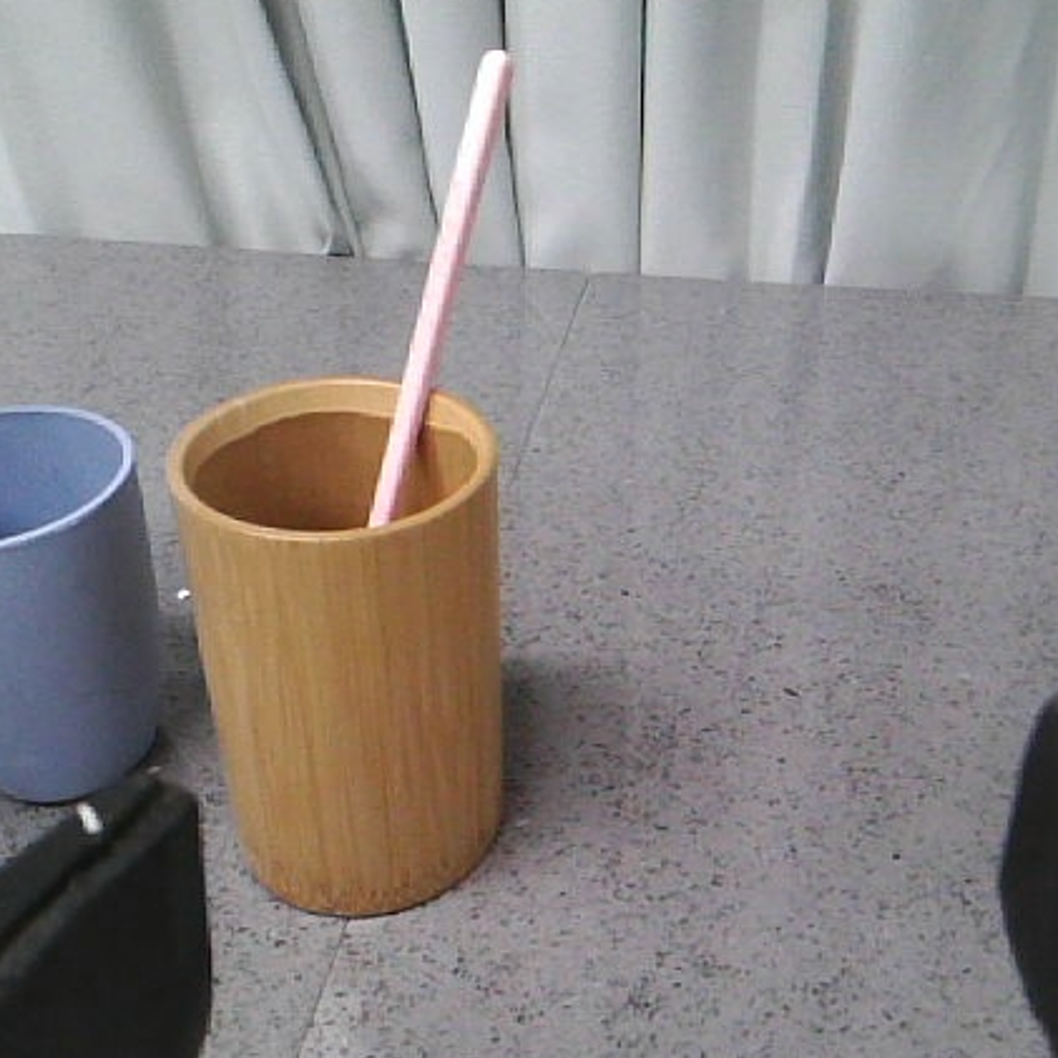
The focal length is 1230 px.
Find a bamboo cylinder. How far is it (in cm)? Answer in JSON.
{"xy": [343, 659], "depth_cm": 30.1}
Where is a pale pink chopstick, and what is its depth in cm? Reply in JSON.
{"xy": [436, 295], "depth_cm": 32.5}
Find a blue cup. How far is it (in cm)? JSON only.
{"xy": [11, 596], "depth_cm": 33.1}
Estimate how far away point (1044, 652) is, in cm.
44.9
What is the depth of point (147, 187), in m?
0.764
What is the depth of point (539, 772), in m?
0.399
